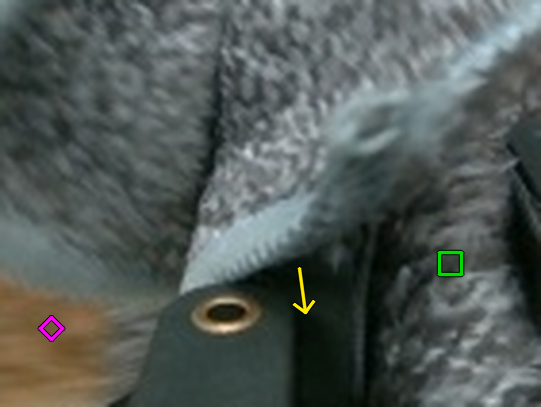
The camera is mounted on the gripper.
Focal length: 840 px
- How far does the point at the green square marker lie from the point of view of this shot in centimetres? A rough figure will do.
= 8
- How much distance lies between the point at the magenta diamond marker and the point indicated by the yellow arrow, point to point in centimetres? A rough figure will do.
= 19
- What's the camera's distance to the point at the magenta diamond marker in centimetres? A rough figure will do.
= 25
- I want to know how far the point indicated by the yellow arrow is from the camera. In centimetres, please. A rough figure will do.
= 8
